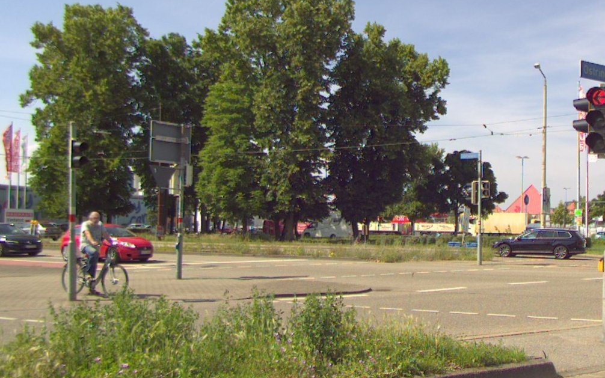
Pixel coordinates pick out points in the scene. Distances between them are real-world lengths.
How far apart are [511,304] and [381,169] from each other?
4990 cm

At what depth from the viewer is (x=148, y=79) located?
202 ft

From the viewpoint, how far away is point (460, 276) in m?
16.1

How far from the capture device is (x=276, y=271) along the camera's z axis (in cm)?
1832

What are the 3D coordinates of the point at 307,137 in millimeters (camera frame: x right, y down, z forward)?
(490, -3813, 45772)

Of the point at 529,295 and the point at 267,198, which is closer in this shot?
the point at 529,295

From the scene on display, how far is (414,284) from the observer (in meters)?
14.6

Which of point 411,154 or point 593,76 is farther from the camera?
point 411,154

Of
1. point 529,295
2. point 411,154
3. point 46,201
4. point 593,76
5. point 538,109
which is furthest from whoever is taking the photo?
point 46,201

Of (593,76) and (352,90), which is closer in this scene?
(593,76)

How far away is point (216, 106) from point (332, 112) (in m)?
10.5

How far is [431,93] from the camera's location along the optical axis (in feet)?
171

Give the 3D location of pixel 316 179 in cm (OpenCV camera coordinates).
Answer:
(136, -82, 5420)

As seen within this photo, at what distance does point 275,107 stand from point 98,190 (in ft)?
84.5

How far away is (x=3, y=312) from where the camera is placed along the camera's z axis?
10225 mm

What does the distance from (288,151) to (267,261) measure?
28474mm

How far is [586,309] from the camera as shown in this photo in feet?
31.5

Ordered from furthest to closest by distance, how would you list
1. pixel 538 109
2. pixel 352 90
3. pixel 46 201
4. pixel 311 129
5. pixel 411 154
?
pixel 46 201 → pixel 411 154 → pixel 352 90 → pixel 311 129 → pixel 538 109

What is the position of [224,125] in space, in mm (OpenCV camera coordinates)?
(-6734, -5399, 53735)

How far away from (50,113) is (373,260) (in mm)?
55124

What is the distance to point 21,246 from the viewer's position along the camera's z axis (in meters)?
27.6

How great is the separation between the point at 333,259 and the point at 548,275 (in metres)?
9.01

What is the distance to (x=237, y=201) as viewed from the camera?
4854 cm
